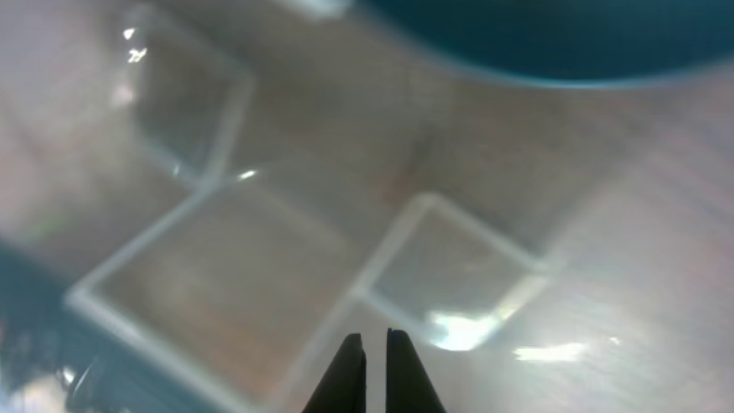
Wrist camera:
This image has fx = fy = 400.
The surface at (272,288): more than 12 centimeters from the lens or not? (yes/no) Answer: yes
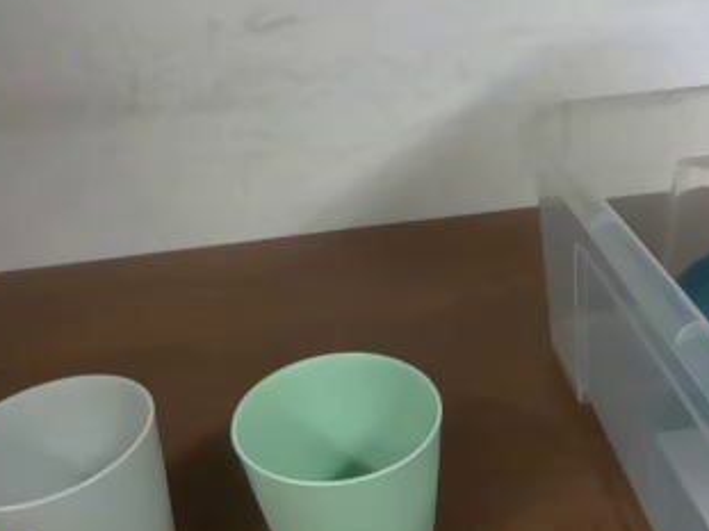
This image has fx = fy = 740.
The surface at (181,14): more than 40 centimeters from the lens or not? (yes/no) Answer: yes
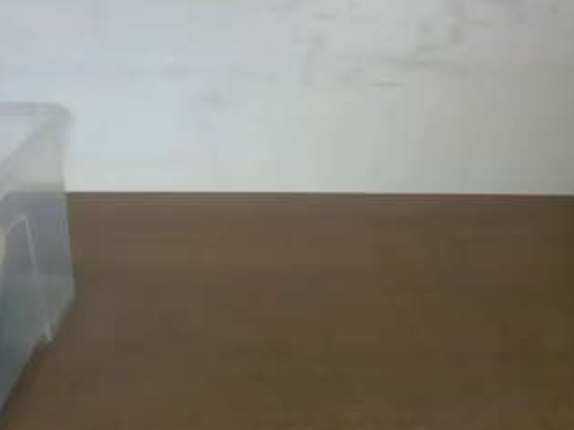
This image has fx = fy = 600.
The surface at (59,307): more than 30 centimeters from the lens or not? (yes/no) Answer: yes
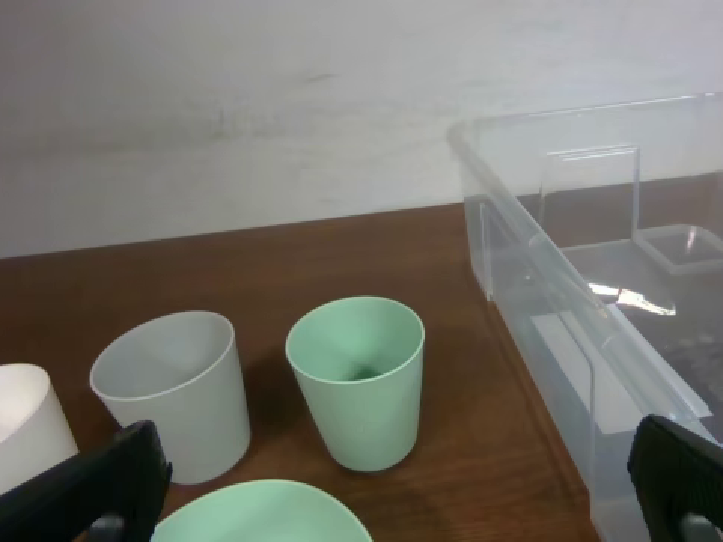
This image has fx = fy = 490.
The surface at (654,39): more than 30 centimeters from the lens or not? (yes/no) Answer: yes
